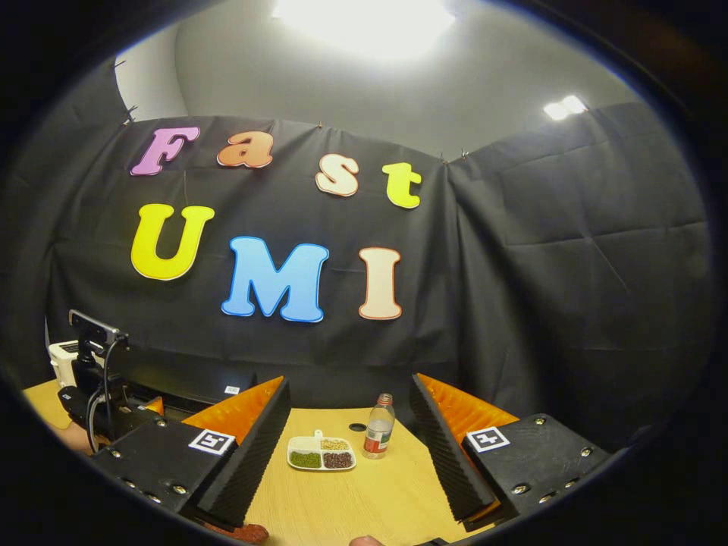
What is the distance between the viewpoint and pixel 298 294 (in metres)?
0.76

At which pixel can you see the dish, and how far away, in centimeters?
(321, 456), 38.9 centimeters

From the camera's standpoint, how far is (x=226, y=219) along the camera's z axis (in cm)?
72.9

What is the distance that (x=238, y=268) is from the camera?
71.0 centimetres

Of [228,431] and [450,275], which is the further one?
[450,275]

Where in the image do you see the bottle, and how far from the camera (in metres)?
(379, 436), 0.407 metres

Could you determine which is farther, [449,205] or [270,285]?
[449,205]

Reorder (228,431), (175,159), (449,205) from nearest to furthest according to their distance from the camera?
(228,431)
(175,159)
(449,205)

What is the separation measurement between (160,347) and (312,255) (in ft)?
2.17

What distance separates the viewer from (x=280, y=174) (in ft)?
2.73

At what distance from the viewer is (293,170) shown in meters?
0.86

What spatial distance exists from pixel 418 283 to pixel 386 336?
10.10 inches

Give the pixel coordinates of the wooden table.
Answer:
(353, 500)

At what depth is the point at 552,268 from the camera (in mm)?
634

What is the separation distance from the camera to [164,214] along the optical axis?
25.45 inches

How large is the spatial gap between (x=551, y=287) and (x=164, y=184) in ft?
4.78

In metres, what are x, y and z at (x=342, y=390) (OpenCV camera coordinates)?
(-0.067, 0.448, 0.733)

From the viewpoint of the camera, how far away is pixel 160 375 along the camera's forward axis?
0.35 meters

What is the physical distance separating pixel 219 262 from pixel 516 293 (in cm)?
102.3

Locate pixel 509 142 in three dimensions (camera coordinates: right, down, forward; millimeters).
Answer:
(731, -731, 877)
